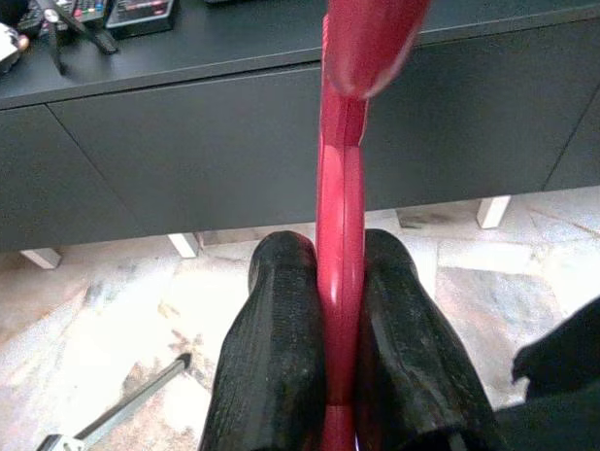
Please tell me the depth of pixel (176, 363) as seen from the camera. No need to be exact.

84 cm

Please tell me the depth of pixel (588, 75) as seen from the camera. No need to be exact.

51 cm

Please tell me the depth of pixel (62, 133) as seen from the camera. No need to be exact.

55 cm

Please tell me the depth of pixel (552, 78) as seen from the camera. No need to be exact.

51 cm

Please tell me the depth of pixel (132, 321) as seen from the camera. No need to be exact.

94 cm

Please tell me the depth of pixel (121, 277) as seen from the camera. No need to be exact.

102 cm

